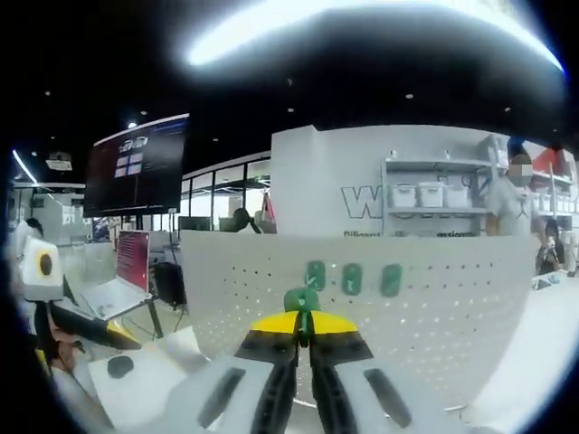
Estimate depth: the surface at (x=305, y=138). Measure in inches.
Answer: 107.9 in
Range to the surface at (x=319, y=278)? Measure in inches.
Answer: 10.1 in
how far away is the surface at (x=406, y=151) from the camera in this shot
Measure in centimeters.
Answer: 232.7 cm
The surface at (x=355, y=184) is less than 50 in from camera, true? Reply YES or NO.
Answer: NO
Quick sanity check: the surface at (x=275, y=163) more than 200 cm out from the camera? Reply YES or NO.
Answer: YES
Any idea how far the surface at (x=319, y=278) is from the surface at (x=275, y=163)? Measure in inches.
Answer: 114.1 in
